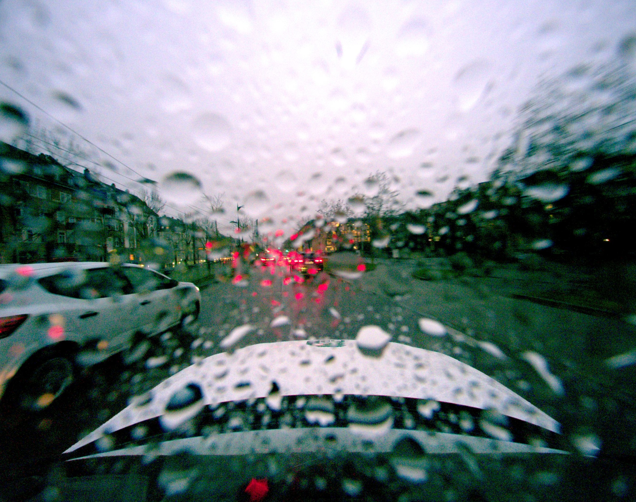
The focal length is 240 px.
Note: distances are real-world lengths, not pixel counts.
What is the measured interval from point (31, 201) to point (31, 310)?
19862mm

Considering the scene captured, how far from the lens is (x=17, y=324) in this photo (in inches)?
88.0

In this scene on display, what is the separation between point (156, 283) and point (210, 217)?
607 inches

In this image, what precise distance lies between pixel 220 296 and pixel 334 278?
6.50 metres

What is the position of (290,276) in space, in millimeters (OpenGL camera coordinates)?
(-1798, -1509, -13394)

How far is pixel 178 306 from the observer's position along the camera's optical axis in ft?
14.4

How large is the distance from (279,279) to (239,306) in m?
6.68

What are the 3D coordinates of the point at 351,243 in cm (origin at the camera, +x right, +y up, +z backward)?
(789, 156, -6353)

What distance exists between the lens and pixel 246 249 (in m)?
31.6

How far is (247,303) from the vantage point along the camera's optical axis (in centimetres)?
753

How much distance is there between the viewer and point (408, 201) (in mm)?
18227

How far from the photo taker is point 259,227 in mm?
41573

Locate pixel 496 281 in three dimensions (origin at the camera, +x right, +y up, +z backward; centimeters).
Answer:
(667, -121, -914)

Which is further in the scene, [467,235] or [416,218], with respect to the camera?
[416,218]

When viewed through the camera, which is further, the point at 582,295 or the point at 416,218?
the point at 416,218

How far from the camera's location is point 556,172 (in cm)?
618

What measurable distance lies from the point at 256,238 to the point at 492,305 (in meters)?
39.1

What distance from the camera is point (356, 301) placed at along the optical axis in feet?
24.4

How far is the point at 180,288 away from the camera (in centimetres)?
460

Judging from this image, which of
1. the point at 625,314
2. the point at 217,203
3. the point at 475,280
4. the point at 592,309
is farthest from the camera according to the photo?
the point at 217,203

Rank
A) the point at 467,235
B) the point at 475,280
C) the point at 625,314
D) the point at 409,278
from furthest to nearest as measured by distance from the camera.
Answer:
the point at 467,235
the point at 409,278
the point at 475,280
the point at 625,314

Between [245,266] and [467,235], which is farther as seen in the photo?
[245,266]

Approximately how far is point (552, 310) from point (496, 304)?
3.30 feet
